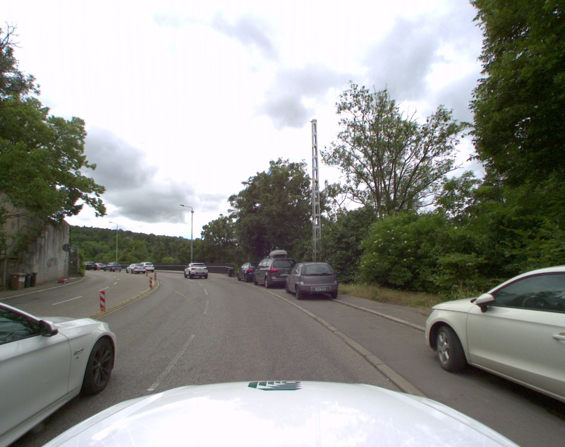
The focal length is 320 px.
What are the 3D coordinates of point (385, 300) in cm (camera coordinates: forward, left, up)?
(1139, -369, -273)

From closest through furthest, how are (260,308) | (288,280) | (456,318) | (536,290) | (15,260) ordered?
1. (536,290)
2. (456,318)
3. (260,308)
4. (288,280)
5. (15,260)

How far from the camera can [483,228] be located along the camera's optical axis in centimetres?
1283

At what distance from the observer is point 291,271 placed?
14123mm

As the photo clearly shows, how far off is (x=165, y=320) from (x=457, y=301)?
693 centimetres

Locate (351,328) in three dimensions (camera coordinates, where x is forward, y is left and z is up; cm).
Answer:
(673, -147, -222)

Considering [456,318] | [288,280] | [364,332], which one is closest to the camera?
[456,318]

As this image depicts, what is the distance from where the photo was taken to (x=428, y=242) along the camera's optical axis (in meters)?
12.0

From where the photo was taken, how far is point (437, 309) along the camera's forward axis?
14.6ft

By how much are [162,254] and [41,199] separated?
5446 cm

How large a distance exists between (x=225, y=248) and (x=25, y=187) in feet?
123

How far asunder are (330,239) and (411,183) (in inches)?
381

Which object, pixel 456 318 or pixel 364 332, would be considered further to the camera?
pixel 364 332

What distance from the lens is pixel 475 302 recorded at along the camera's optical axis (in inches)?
145

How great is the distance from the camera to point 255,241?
1135 inches

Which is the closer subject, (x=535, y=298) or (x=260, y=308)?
(x=535, y=298)

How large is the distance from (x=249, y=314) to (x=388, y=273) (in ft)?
20.4

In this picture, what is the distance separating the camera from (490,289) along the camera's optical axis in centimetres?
373

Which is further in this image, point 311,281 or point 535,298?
point 311,281

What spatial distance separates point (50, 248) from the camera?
24.8m

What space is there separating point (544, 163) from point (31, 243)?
25.9 metres

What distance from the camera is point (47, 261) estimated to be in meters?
23.7

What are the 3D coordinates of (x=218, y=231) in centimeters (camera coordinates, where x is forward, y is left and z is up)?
(5320, 1068, -136)
